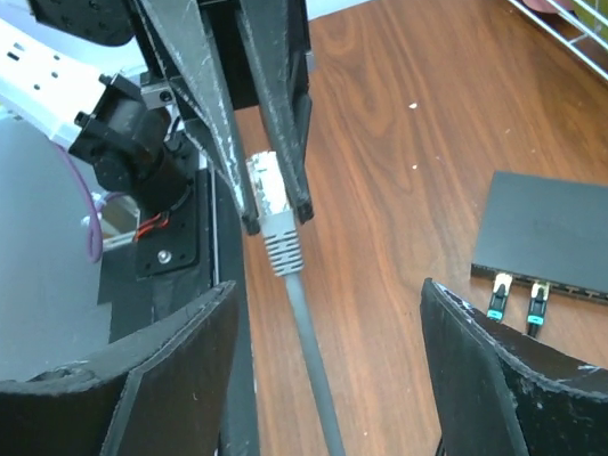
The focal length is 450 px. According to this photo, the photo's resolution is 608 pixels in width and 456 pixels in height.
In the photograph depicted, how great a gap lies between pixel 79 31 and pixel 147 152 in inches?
6.05

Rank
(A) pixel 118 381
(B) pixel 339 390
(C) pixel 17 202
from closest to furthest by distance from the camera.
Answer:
(A) pixel 118 381, (B) pixel 339 390, (C) pixel 17 202

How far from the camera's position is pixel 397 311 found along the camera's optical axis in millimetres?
390

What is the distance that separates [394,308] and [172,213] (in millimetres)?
268

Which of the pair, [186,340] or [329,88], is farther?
[329,88]

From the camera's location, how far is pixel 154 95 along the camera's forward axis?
0.202 meters

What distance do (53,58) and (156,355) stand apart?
1.289 feet

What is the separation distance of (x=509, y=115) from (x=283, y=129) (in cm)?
39.3

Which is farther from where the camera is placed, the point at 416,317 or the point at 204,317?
the point at 416,317

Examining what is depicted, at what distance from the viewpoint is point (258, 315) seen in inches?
16.86

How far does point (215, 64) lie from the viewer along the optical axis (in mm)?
152

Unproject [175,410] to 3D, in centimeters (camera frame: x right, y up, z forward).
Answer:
(-2.6, -3.7, 9.1)

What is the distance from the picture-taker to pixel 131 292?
478mm

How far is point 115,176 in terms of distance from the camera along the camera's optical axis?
0.436 metres

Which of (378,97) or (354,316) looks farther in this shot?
(378,97)

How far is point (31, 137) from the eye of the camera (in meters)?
0.674

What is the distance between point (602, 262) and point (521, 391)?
1.097ft

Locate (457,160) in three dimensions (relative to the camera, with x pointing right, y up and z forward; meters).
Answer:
(0.158, 0.070, 0.452)

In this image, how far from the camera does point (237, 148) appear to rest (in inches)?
6.00

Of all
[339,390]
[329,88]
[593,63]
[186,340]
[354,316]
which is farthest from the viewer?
[329,88]

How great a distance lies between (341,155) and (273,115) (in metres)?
0.355

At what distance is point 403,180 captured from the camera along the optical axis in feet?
1.506

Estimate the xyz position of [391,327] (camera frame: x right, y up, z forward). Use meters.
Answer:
(0.076, -0.087, 0.384)
